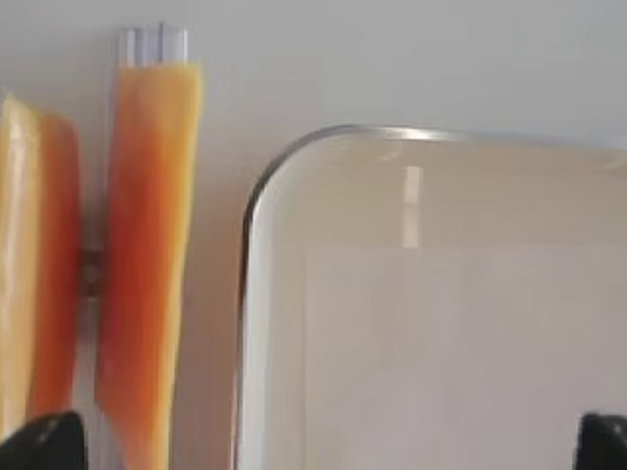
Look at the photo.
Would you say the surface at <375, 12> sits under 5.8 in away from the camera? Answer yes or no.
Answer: No.
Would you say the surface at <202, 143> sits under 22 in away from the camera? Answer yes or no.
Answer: Yes.
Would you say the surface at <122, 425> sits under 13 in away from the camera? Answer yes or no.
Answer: Yes.
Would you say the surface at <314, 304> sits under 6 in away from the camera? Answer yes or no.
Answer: No.
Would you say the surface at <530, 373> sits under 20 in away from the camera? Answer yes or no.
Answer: Yes.
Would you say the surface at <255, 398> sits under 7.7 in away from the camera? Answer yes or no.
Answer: No.
